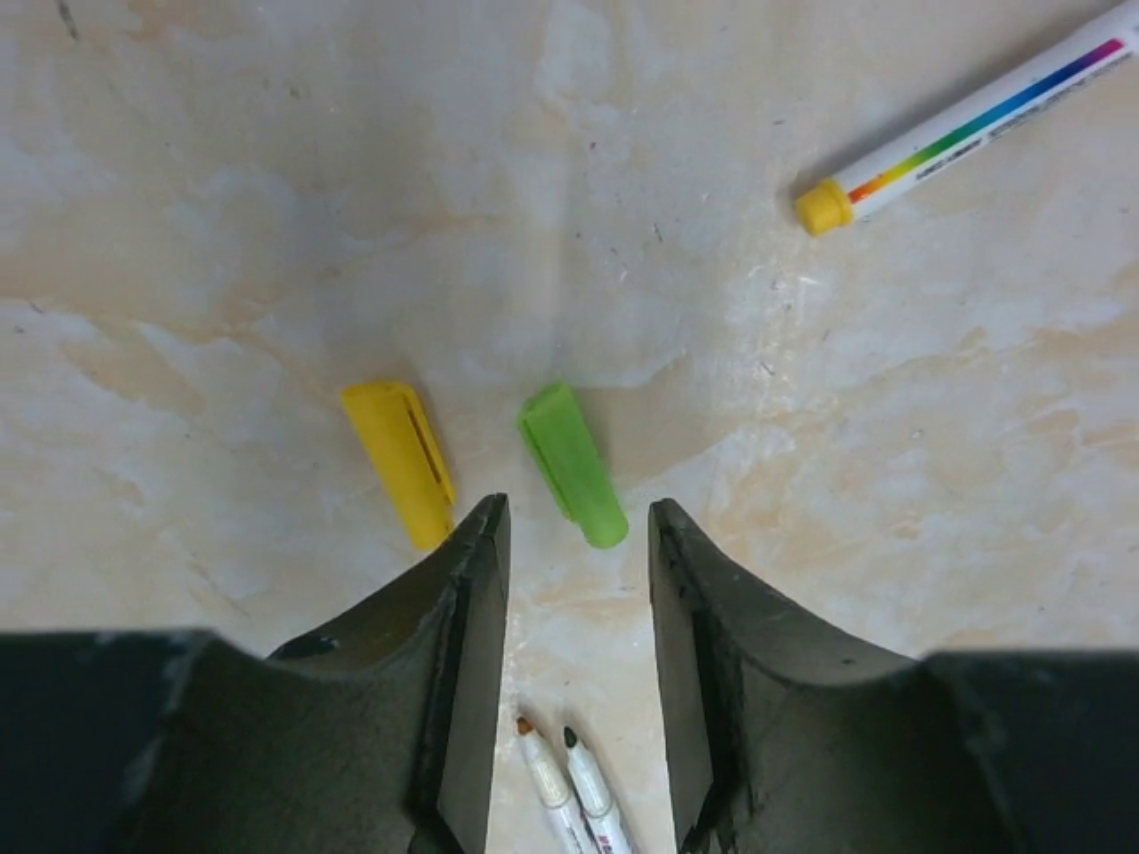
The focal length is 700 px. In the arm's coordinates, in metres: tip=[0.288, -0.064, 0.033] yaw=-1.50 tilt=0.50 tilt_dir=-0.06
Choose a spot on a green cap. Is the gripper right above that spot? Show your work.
Green cap: at (552, 422)
Spot straight below the gripper: (579, 492)
Offset right in the picture ≈ -0.007 m
Offset up in the picture ≈ 0.018 m
Picture right, in the arm's axes = (cos(yaw), sin(yaw)) = (cos(-1.50), sin(-1.50)) = (0.071, -0.997)
Picture up, in the arm's axes = (-sin(yaw), cos(yaw)) = (0.997, 0.071)
Move = offset right × picture right + offset up × picture up = -0.007 × (0.071, -0.997) + 0.018 × (0.997, 0.071) = (0.017, 0.008) m
Target = tip + move = (0.288, -0.064) + (0.017, 0.008) = (0.305, -0.056) m
Distance to move = √(0.017² + 0.008²) = 0.019 m
Lined up (within 0.02 m)? 0.019 < 0.02, so yes
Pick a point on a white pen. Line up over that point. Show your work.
White pen: at (602, 813)
Spot straight below the gripper: (579, 492)
Offset right in the picture ≈ 0.006 m
Offset up in the picture ≈ -0.115 m
Picture right, in the arm's axes = (cos(yaw), sin(yaw)) = (cos(-1.50), sin(-1.50)) = (0.071, -0.997)
Picture up, in the arm's axes = (-sin(yaw), cos(yaw)) = (0.997, 0.071)
Move = offset right × picture right + offset up × picture up = 0.006 × (0.071, -0.997) + (-0.115) × (0.997, 0.071) = (-0.114, -0.014) m
Target = tip + move = (0.288, -0.064) + (-0.114, -0.014) = (0.174, -0.078) m
Distance to move = √((-0.114)² + (-0.014)²) = 0.115 m
Lined up to begin with (within 0.02 m)? 0.115 ≥ 0.02, so no
